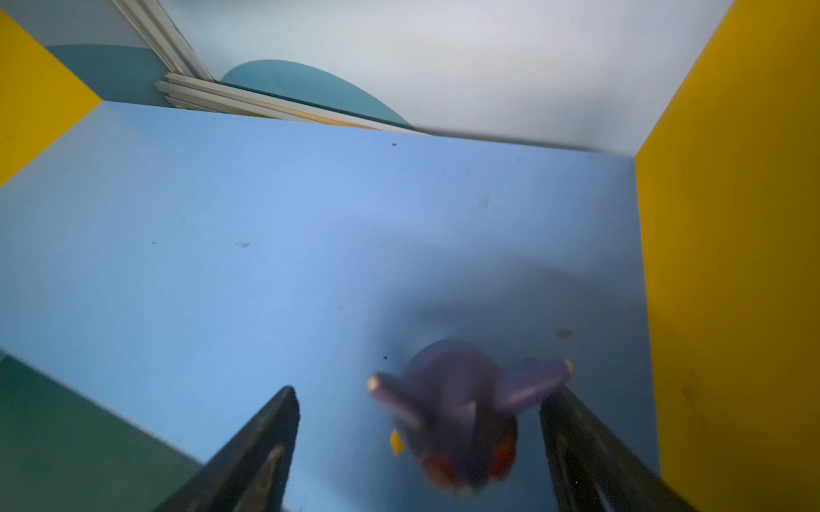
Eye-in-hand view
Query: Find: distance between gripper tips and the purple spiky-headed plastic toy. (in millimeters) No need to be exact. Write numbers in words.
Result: Thirty-two millimetres.
